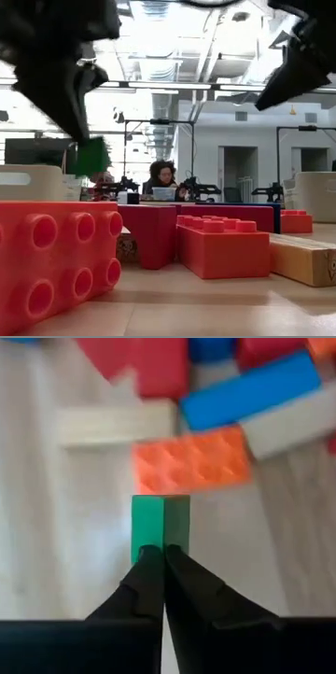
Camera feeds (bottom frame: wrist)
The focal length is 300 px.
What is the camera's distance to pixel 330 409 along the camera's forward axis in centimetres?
17.7

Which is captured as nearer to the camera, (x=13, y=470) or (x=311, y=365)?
(x=311, y=365)

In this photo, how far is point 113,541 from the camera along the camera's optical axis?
0.193 m

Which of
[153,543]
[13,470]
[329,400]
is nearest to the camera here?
[153,543]

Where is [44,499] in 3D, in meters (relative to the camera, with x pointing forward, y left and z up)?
(0.197, 0.084, 0.004)

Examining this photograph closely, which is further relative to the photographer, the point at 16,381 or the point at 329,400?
the point at 16,381

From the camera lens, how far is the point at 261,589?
188mm

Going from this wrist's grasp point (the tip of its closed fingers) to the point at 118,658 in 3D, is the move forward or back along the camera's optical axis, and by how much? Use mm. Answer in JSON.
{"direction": "back", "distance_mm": 74}

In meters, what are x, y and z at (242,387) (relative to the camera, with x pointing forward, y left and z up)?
(0.181, -0.042, 0.069)

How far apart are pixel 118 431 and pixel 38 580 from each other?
111 mm

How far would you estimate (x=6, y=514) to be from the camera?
19.8cm

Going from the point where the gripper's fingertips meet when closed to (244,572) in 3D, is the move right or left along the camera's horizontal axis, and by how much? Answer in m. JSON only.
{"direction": "right", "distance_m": 0.048}

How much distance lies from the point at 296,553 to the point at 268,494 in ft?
0.127

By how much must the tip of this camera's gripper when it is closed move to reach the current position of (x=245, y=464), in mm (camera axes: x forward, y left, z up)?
(61, -45, 43)

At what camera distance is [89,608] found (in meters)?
0.191

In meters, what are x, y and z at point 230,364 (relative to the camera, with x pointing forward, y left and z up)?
(0.198, -0.039, 0.090)

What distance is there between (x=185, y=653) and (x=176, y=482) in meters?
0.108

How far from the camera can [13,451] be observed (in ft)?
0.658

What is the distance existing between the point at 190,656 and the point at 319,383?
16.9 centimetres

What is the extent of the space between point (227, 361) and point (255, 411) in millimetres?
43

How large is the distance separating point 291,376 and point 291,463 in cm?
4.9

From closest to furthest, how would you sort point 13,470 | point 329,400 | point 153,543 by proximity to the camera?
point 153,543
point 329,400
point 13,470

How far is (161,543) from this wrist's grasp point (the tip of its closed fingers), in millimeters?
6

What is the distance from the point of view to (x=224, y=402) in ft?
0.593

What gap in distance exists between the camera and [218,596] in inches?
2.74

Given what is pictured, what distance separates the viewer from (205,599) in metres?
0.068
